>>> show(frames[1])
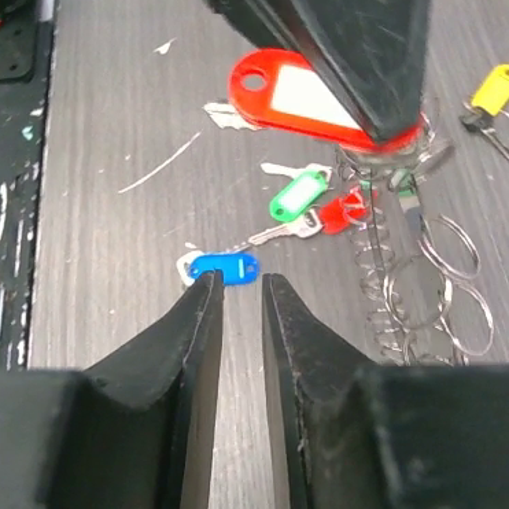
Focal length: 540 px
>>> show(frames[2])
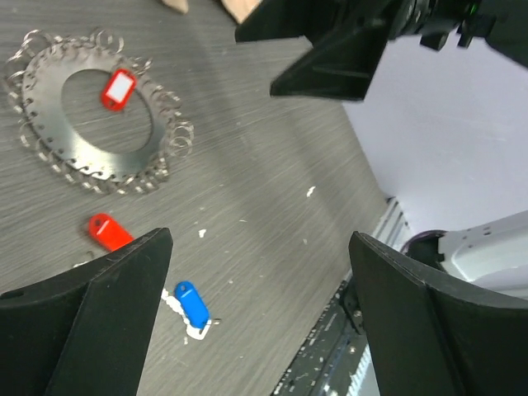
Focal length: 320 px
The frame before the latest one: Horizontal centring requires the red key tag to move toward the left.
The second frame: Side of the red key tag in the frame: left.
